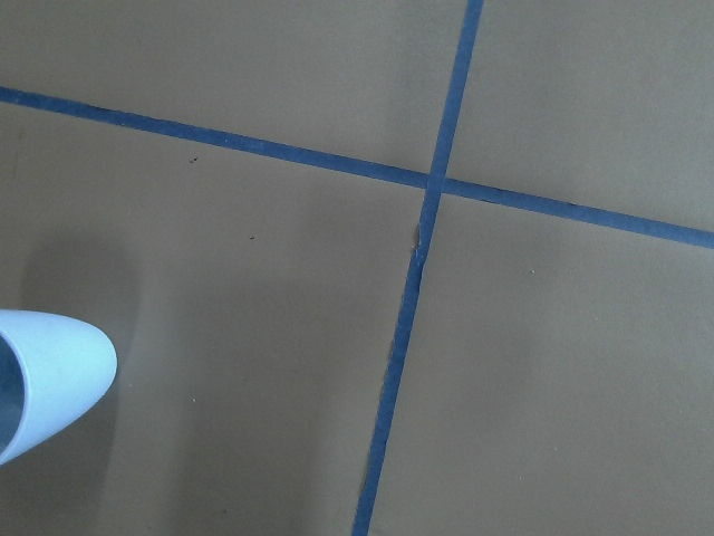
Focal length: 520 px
Q: Can you tell how far the point at <543, 439> is from the camera in mm?
A: 328 millimetres
Q: Depth estimate for the point at <1, 145>, please. Report lengths in mm.
A: 348 millimetres
Q: If I'm looking through this camera, how far away is the point at <221, 216> in mm?
A: 341 millimetres
Q: what is distance of the point at <546, 447> to the camera
Report lengths in mm.
A: 328 millimetres
Q: What's the range from the camera to the point at <259, 400> in mm?
A: 335 millimetres
